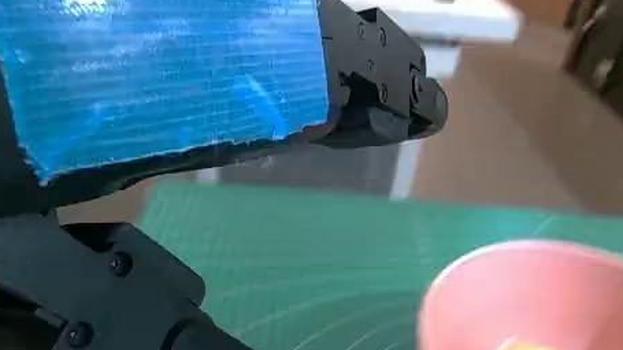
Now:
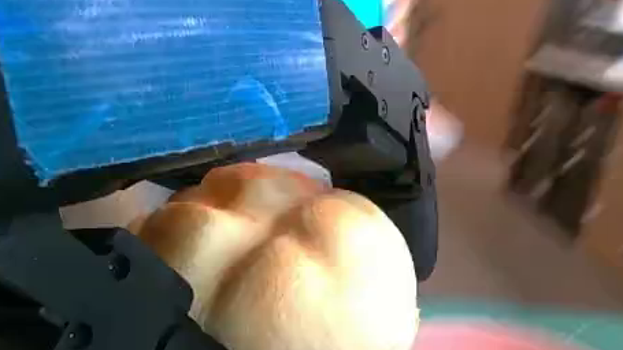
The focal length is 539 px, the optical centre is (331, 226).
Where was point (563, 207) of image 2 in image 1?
out of view
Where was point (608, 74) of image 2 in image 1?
out of view
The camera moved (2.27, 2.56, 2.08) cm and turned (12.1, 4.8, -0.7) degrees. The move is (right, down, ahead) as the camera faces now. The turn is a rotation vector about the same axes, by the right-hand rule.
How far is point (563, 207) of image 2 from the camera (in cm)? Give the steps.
Same point in image 1: out of view, so can't triangulate
Depth by eye ≈ 262.9 cm
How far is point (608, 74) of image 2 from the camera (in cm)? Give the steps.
Same point in image 1: out of view, so can't triangulate
Depth by eye ≈ 249.8 cm
